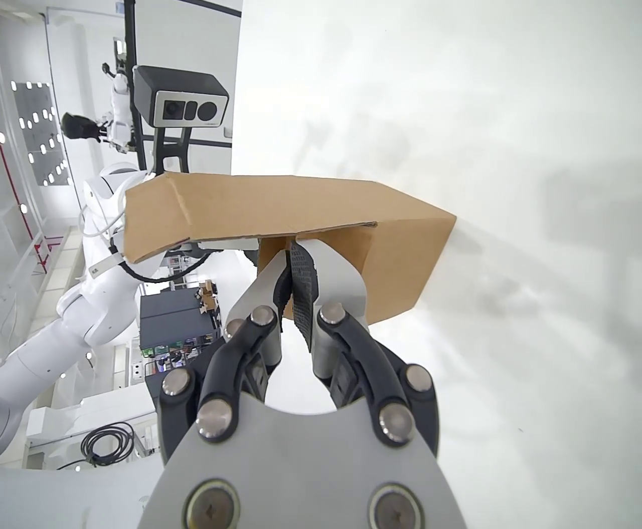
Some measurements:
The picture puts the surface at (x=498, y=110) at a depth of 12.4 cm.
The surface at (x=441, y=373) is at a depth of 17.6 cm.
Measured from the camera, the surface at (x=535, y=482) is 12.1 cm away.
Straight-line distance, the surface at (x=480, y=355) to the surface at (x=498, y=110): 14.9 cm.
